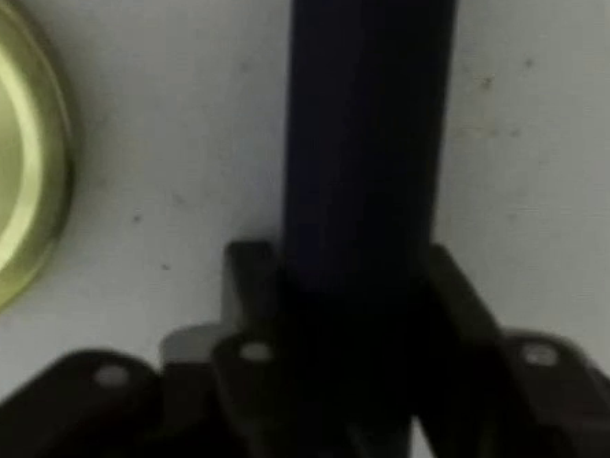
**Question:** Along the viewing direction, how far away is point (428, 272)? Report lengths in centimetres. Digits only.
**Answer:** 16.1

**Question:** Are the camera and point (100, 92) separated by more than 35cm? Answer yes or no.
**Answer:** no

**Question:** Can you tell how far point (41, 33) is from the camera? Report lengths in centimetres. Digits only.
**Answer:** 15.5

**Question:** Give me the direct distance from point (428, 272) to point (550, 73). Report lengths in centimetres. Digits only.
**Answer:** 3.9

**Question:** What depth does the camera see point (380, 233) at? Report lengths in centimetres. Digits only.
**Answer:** 14.8

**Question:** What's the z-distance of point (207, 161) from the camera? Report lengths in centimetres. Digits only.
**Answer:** 16.6

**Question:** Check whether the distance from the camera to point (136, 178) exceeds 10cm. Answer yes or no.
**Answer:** yes

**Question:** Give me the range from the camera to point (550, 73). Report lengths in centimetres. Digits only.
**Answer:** 16.9

